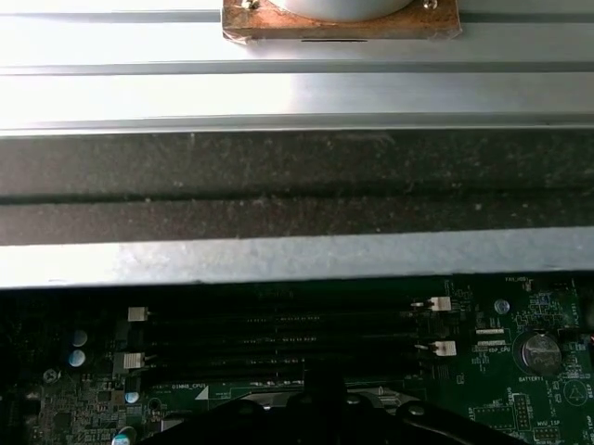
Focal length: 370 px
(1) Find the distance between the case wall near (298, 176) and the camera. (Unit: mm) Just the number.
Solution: 44
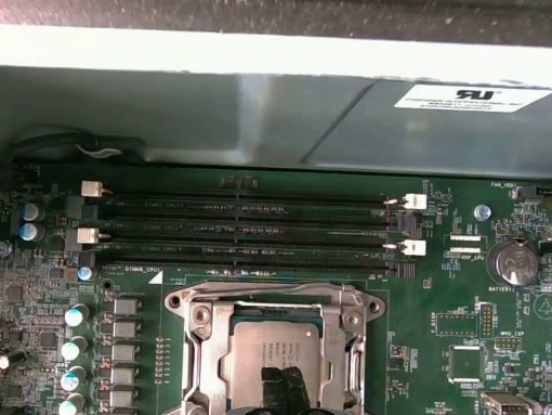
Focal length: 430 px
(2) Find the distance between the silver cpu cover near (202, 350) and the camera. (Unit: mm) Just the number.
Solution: 191
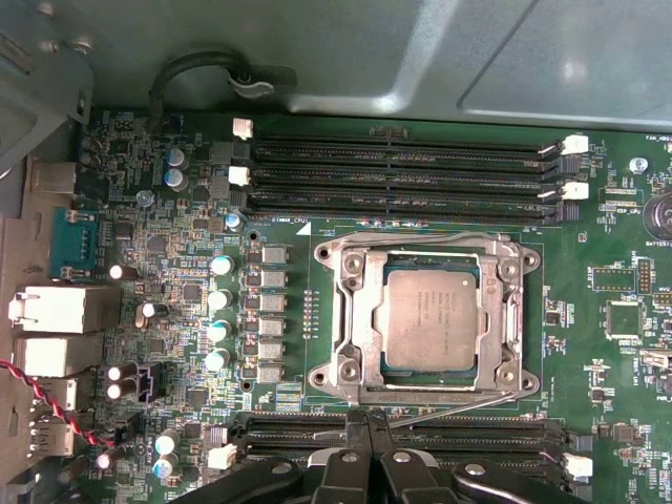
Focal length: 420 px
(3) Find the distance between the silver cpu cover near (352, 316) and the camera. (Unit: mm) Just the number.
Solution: 181
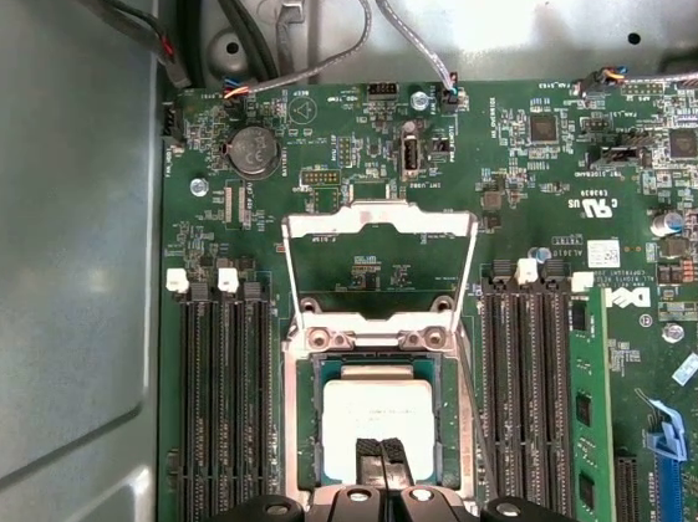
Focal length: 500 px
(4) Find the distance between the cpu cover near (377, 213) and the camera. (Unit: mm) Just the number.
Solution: 149
